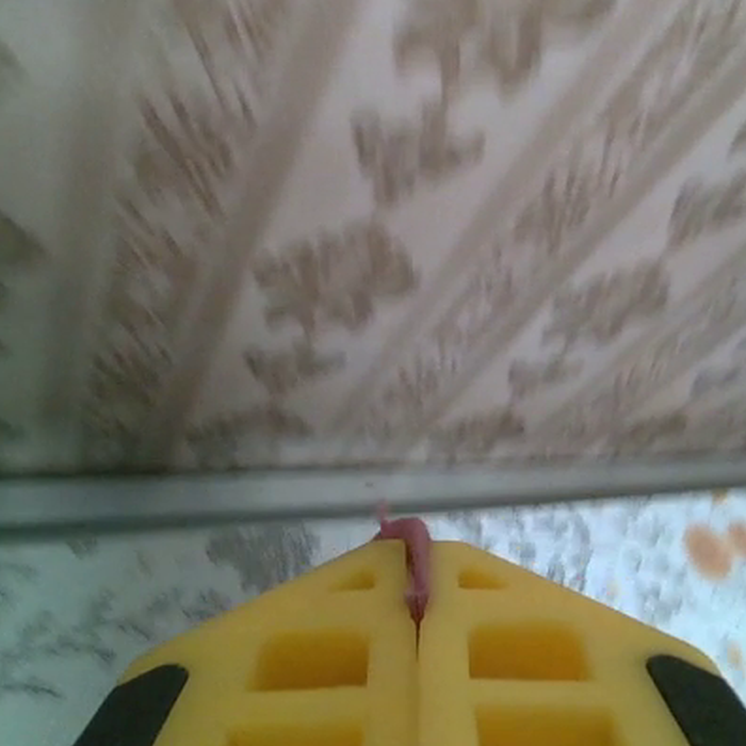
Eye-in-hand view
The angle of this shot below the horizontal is 50 deg.
